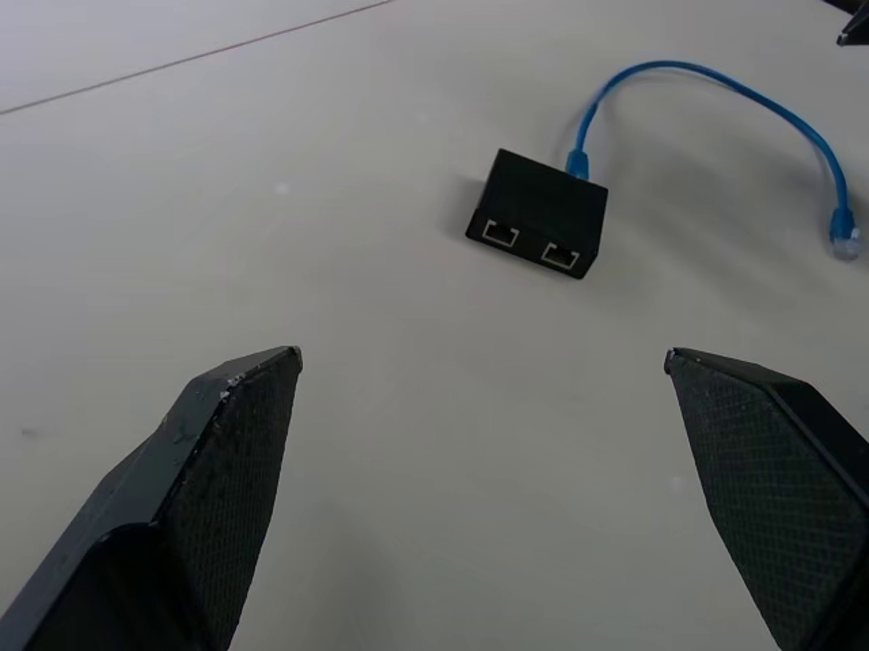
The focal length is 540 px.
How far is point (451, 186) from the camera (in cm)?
25.6
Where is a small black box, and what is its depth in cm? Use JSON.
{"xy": [538, 213], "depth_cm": 23.0}
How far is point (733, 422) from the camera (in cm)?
8.0
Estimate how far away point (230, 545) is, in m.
0.07
